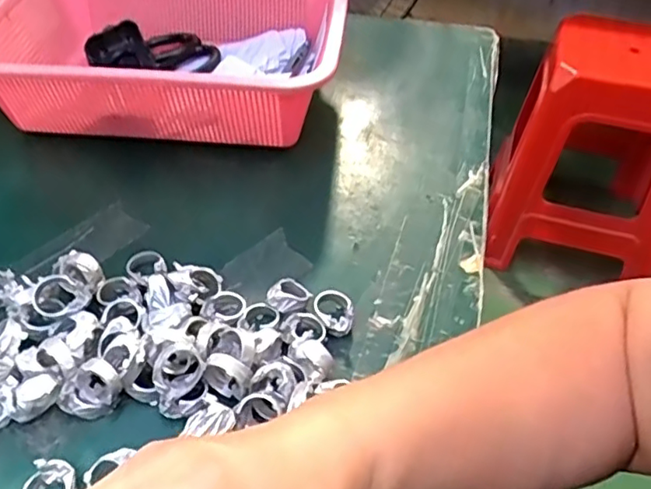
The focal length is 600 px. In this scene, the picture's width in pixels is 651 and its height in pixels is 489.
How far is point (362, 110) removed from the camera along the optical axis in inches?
20.58

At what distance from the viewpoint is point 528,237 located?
1.31 meters

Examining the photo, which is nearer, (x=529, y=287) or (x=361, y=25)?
(x=361, y=25)

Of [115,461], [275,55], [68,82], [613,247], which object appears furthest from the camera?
[613,247]

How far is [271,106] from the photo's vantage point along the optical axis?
1.432ft

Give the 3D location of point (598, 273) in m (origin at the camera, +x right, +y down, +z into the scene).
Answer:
(0.586, 0.062, 1.305)

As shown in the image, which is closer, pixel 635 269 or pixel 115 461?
pixel 115 461

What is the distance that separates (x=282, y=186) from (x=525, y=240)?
3.199 feet

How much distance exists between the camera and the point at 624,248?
1273 mm

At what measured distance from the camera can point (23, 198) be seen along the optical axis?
1.484ft

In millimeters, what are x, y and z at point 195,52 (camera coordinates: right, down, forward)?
(-119, -175, 542)

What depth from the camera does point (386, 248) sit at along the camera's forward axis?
1.378ft

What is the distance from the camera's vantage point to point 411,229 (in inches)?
16.92

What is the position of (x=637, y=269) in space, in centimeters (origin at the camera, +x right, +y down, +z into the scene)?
(67.3, 5.3, 131.5)

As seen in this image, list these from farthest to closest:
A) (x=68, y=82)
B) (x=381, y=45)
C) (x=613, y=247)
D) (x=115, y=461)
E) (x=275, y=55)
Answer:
(x=613, y=247) > (x=381, y=45) > (x=275, y=55) > (x=68, y=82) > (x=115, y=461)

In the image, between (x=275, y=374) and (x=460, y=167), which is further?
(x=460, y=167)

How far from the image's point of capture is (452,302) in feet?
1.26

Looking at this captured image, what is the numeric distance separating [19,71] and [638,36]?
124.4 centimetres

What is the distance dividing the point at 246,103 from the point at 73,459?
0.26 metres

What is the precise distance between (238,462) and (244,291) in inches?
7.95

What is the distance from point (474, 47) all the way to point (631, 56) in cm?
78.0

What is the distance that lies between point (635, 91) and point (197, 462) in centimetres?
108.9

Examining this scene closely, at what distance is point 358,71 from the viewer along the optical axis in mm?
586
